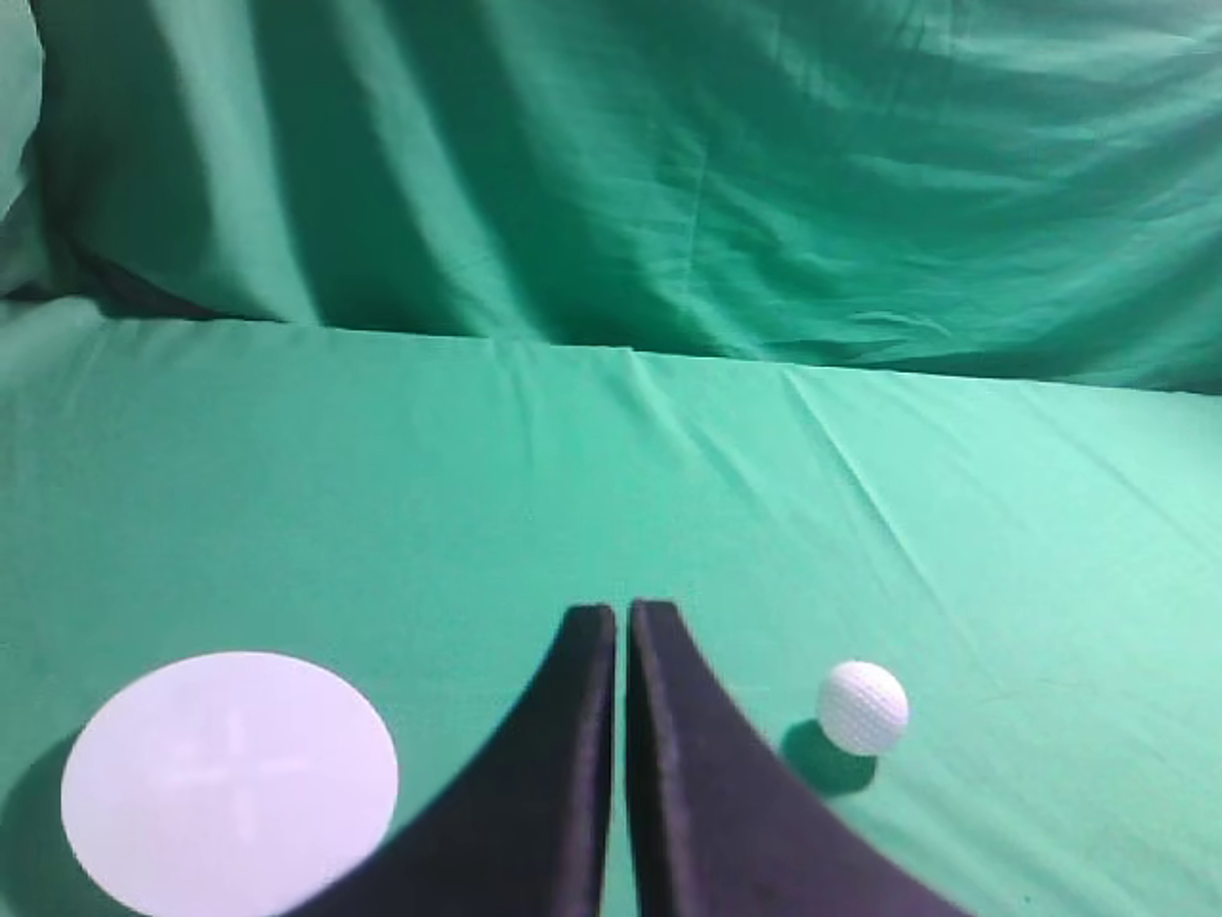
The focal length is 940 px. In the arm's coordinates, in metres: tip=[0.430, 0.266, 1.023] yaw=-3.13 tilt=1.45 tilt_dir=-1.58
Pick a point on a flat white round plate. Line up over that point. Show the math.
Flat white round plate: pixel (231, 780)
Where the gripper would land: below the picture
Gap right in the picture ~ -0.109 m
Gap up in the picture ~ 0.159 m
Picture right, in the arm's axes = (cos(yaw), sin(yaw)) = (cos(-3.13), sin(-3.13)) = (-1.000, -0.012)
Picture up, in the arm's axes = (-sin(yaw), cos(yaw)) = (0.012, -1.000)
Move = gap right * picture right + gap up * picture up = -0.109 * (-1.000, -0.012) + 0.159 * (0.012, -1.000) = (0.111, -0.158) m
New position = tip + move = (0.430, 0.266) + (0.111, -0.158) = (0.541, 0.108) m
Distance to move = sqrt(0.111**2 + (-0.158)**2) = 0.193 m
Lined up before the move (within 0.02 m)? 0.193 >= 0.02, so no
